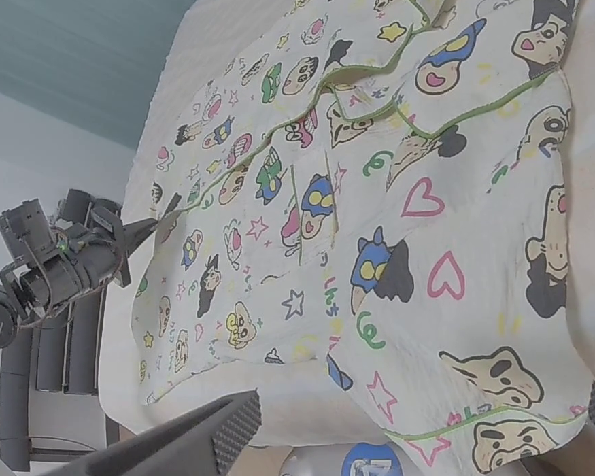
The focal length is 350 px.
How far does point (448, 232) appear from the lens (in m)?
0.16

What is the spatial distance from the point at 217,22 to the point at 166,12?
110.9 cm

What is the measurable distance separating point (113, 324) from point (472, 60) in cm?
83.0

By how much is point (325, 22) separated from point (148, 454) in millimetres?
395

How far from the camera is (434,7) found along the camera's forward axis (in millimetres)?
208

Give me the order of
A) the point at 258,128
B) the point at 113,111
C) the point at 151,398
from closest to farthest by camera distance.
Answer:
the point at 258,128 → the point at 151,398 → the point at 113,111

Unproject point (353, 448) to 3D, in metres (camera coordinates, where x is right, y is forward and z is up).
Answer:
(0.053, 0.384, -0.250)

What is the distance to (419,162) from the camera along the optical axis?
6.97 inches

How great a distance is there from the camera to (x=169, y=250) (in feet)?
1.63

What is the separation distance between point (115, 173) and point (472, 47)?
2.68 meters

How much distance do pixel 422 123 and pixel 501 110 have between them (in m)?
0.04

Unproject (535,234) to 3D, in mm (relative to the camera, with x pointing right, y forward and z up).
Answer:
(99, 125, 0)

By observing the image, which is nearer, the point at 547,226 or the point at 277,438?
the point at 547,226

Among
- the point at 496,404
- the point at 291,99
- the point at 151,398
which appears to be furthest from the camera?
the point at 151,398

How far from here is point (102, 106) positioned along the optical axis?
2.16 meters

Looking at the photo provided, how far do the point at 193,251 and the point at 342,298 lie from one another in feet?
0.90

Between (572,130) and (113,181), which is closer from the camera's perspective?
(572,130)

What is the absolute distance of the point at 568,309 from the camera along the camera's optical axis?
11.7 cm

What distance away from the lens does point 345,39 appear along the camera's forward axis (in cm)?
27.3

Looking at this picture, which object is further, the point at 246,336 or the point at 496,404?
the point at 246,336

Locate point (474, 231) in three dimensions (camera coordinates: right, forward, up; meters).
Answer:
(0.080, 0.146, 0.002)

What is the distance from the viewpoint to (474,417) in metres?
0.14

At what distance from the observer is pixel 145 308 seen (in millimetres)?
501
